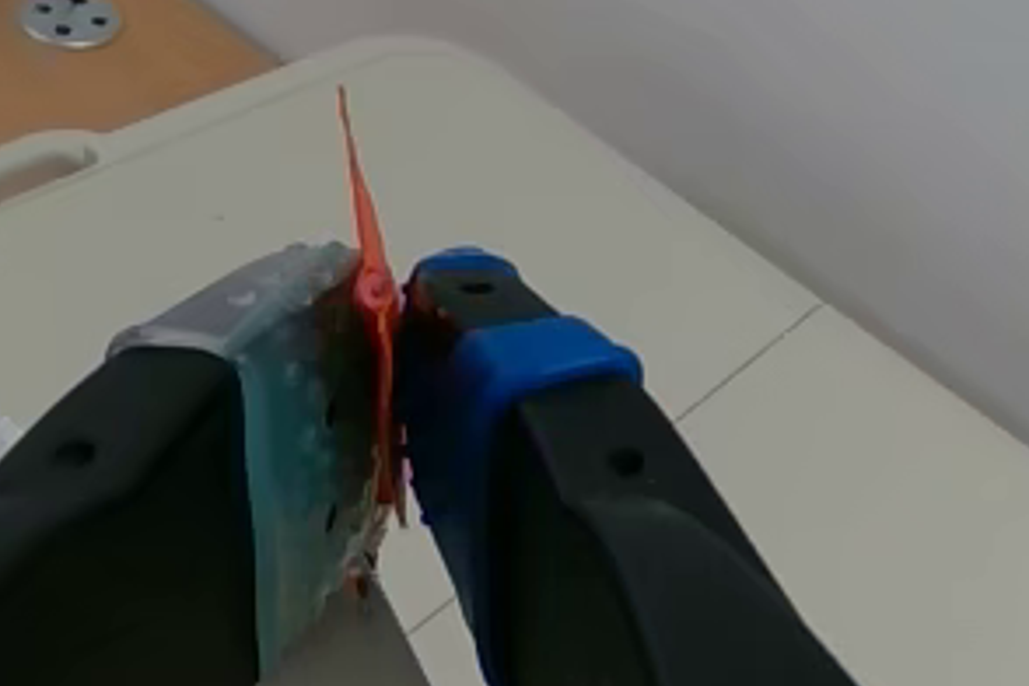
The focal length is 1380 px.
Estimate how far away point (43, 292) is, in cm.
53.9
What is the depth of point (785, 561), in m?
0.529
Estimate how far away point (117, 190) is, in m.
0.590
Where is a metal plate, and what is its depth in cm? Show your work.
Position in the image: (64, 22)
Edge pixels: (18, 15), (119, 25)
Span in pixels = √((119 − 18)² + (25 − 15)²) = 101 px
Real span ≈ 7.4 cm
Depth = focal length × real span ÷ span in pixels = 1380 × 7.4 ÷ 101 = 101.1 cm
